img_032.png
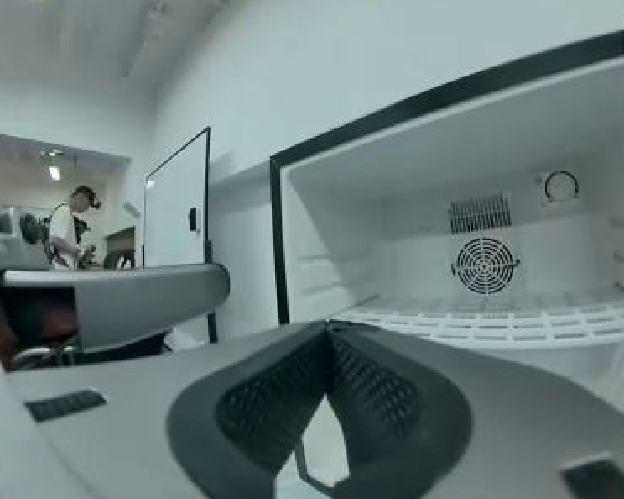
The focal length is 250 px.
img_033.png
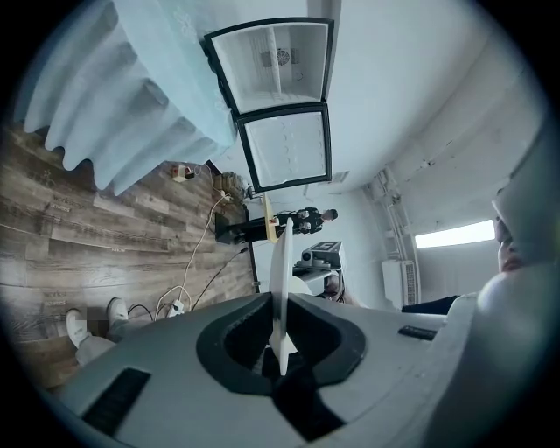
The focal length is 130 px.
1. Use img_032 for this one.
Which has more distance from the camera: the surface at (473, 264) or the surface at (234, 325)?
the surface at (234, 325)
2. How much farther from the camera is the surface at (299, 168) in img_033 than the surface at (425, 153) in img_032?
421 mm
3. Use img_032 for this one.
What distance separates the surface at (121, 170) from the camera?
roughly 2494 mm
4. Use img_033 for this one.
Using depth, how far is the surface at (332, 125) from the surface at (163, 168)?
roughly 1627 mm
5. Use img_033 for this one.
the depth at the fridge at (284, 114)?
roughly 506 mm
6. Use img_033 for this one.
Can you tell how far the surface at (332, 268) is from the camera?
roughly 265 mm
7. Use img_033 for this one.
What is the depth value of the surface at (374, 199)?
roughly 2576 mm
